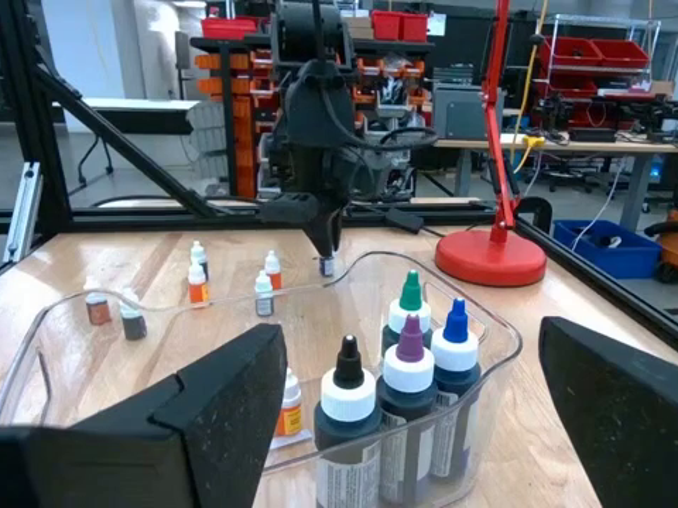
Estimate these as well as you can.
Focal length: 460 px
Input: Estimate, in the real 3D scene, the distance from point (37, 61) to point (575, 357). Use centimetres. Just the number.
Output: 74.9
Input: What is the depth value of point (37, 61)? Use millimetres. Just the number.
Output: 626
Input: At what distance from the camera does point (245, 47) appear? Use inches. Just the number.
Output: 91.5
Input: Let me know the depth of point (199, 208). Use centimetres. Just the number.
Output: 72.5
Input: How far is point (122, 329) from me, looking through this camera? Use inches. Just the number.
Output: 18.1
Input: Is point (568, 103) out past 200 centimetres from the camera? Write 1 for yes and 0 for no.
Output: 1
